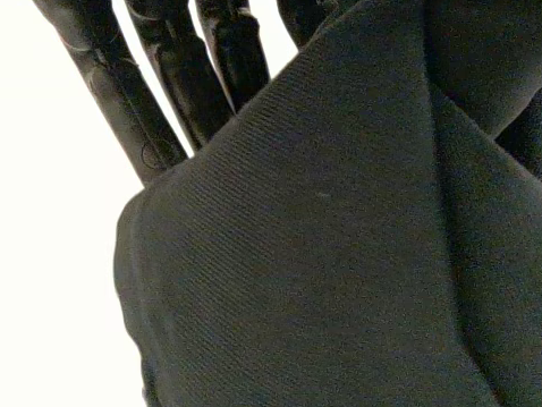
<question>If I'm looking through this camera, how far away is the surface at (x=20, y=237)?</question>
<answer>22.6 inches</answer>
<question>If I'm looking through this camera, how far away is the surface at (x=10, y=229)?</question>
<answer>22.3 inches</answer>
<question>If I'm looking through this camera, how far away is the surface at (x=126, y=350)?</question>
<answer>20.0 inches</answer>
<question>If I'm looking through this camera, how far away is the surface at (x=102, y=211)?</question>
<answer>25.1 inches</answer>
